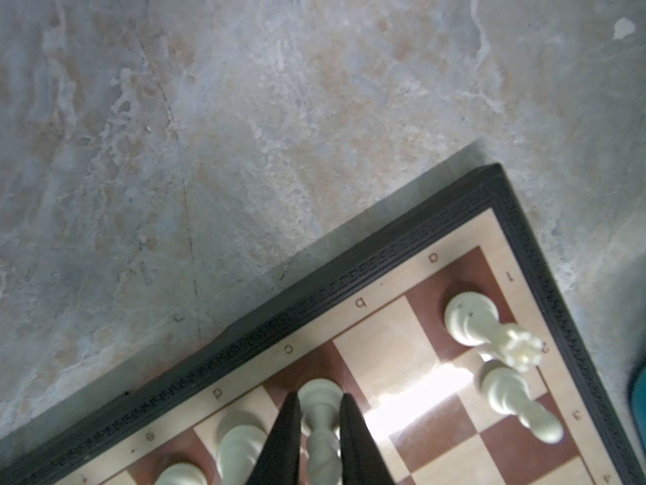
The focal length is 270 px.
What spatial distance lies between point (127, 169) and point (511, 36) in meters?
0.156

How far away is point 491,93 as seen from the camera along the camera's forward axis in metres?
0.110

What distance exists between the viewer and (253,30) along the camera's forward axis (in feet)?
0.337

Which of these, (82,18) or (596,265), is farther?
(596,265)

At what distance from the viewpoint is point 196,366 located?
0.099 metres

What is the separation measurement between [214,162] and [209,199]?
13mm

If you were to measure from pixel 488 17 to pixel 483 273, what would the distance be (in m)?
0.091

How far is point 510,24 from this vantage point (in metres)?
0.108

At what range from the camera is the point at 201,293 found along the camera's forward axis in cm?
11.2

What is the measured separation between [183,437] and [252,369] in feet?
0.121

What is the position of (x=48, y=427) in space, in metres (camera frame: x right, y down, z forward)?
(-0.120, 0.076, 0.114)

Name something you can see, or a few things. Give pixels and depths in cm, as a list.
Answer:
- board (521, 236): 10.2 cm

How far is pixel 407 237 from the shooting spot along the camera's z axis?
0.327ft

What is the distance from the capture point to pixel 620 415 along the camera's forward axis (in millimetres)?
128

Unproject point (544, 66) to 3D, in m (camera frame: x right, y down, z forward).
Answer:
(0.086, -0.064, 0.110)

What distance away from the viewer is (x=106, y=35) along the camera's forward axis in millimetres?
100
